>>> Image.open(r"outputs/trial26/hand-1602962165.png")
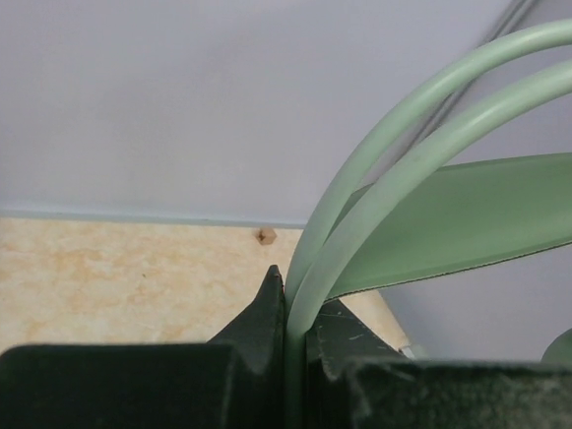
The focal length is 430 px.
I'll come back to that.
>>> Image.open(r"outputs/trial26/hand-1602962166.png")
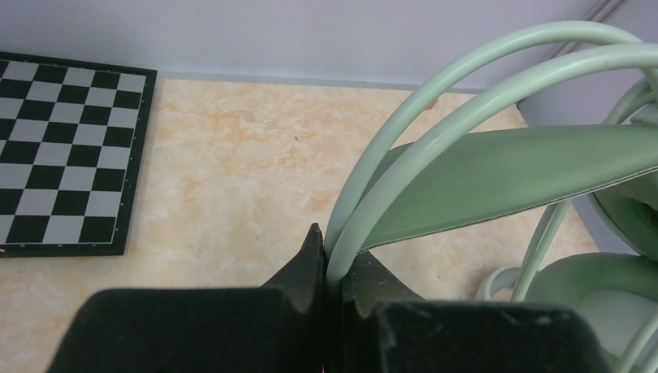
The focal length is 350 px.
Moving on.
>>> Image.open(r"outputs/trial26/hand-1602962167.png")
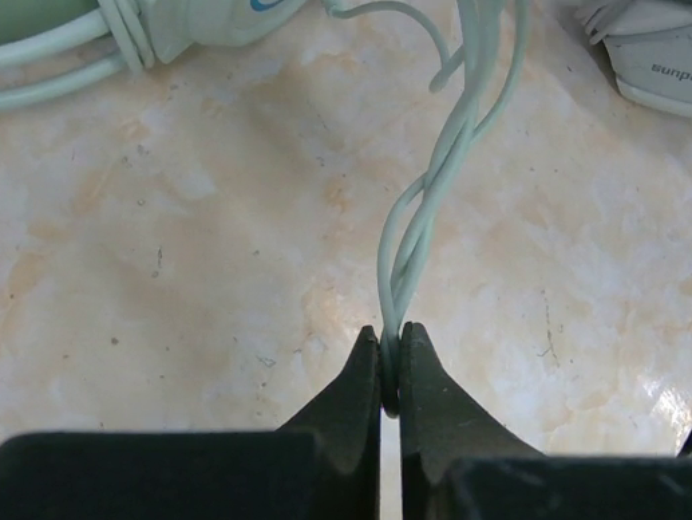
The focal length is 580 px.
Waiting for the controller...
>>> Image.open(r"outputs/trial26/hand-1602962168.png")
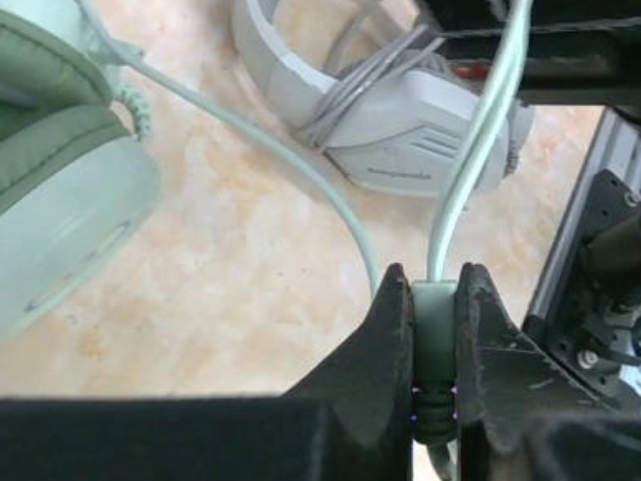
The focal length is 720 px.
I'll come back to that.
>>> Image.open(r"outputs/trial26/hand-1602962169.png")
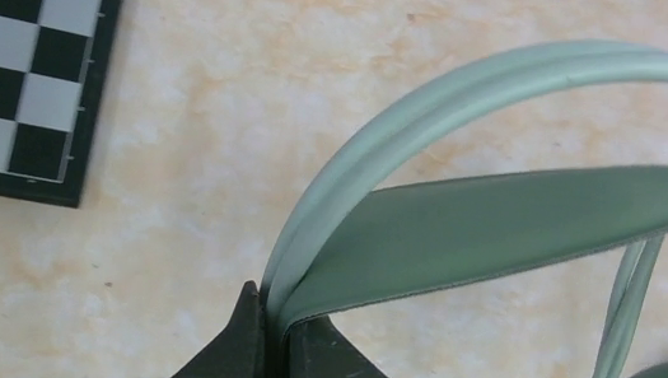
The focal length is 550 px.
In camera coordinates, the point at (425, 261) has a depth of twelve centimetres.
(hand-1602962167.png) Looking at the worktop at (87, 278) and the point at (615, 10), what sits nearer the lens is the worktop at (87, 278).
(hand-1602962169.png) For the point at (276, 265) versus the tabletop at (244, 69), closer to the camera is the point at (276, 265).
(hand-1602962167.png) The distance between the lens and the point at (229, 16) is nineteen centimetres.
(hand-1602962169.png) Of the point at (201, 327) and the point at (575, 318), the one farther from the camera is the point at (575, 318).
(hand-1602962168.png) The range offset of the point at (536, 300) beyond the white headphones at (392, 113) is eleven centimetres.
